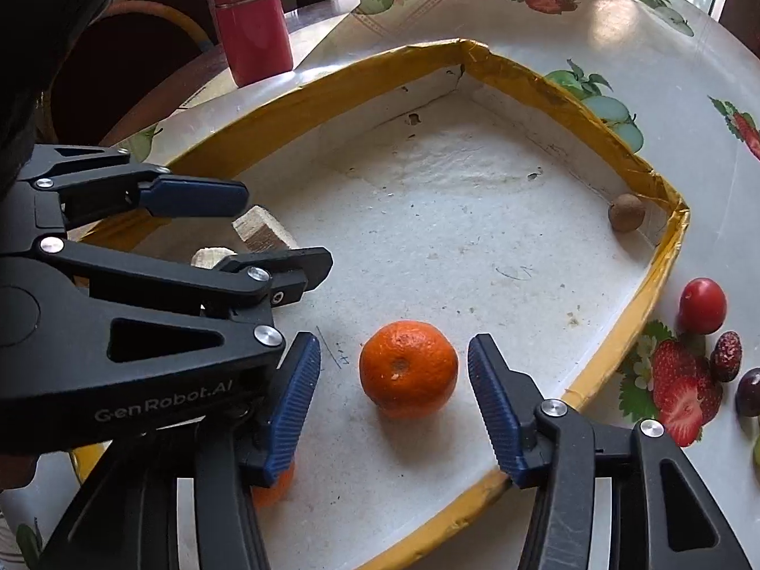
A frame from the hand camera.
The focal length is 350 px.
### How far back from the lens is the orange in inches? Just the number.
4.3

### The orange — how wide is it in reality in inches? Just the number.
1.4

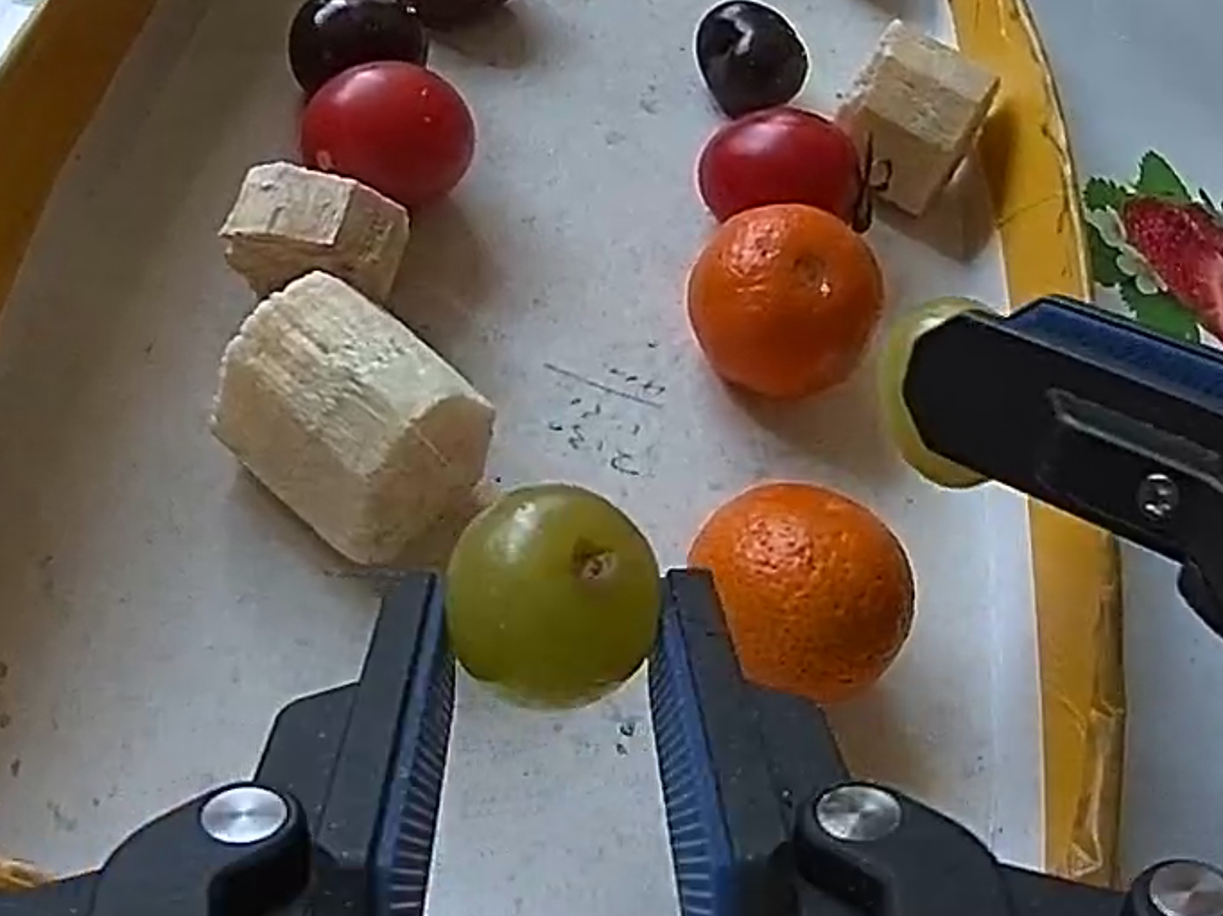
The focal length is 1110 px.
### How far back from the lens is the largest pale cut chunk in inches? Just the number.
6.0

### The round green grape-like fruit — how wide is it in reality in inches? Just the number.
0.9

